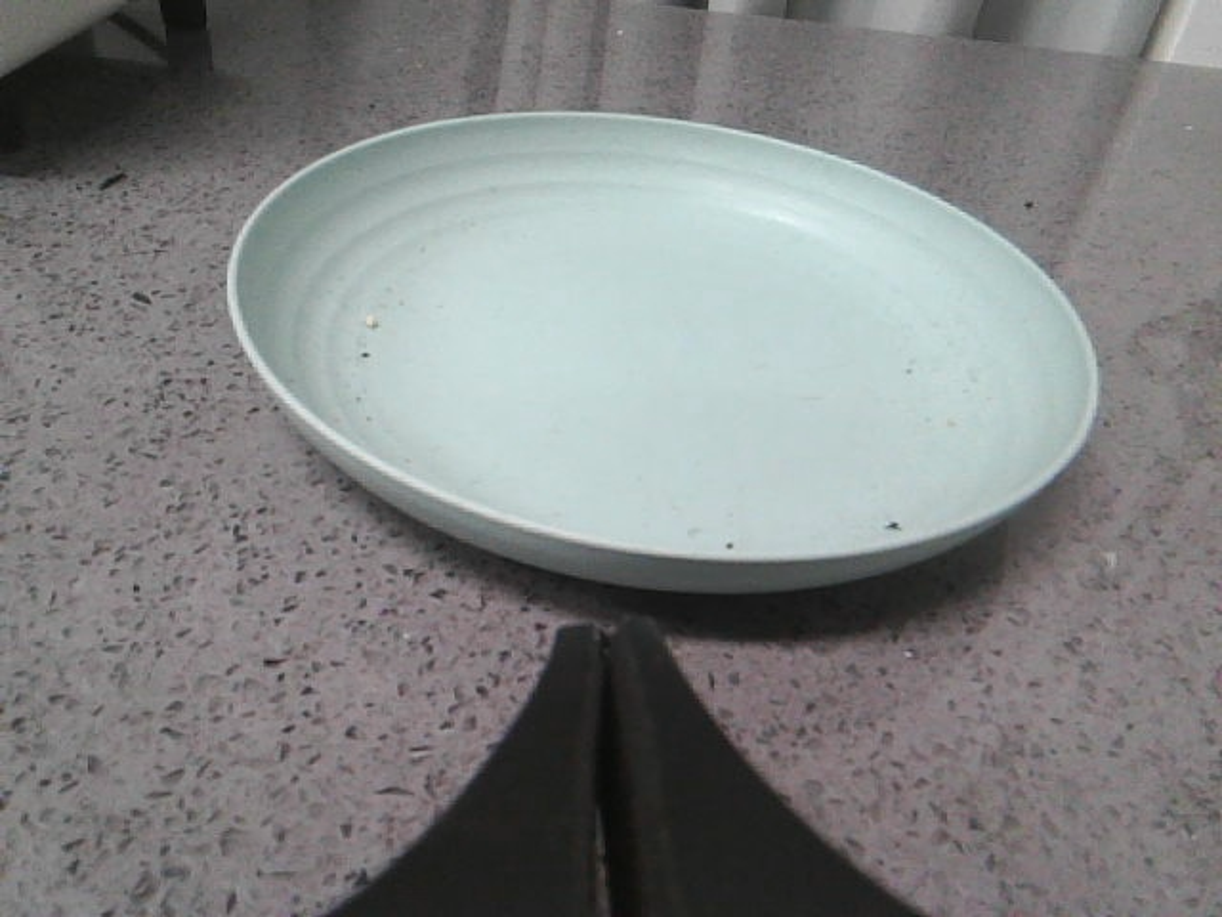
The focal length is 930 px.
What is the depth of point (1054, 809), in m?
0.153
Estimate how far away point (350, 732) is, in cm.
15.0
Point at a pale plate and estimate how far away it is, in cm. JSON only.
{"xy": [659, 344], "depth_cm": 24.4}
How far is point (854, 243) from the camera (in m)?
0.286
